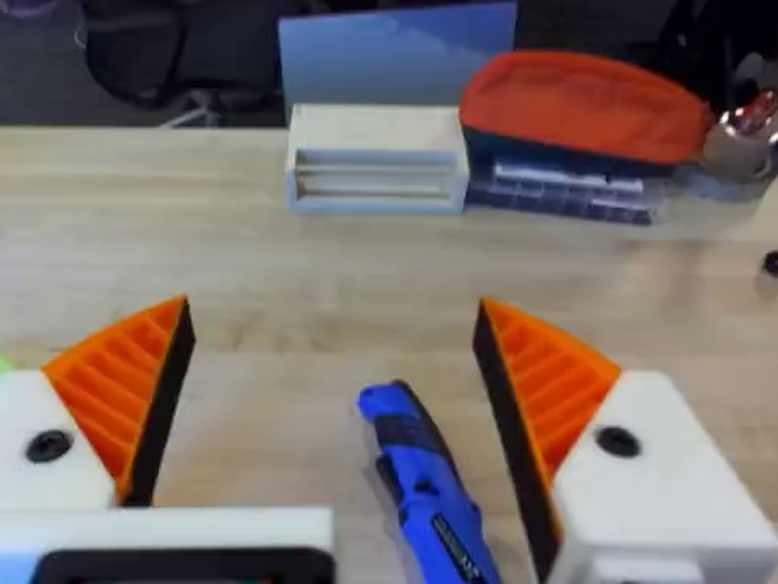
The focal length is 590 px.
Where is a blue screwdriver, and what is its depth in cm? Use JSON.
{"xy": [427, 493], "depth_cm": 40.1}
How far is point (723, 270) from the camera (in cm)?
57.3
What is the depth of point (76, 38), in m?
2.56
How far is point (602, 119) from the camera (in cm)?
57.7
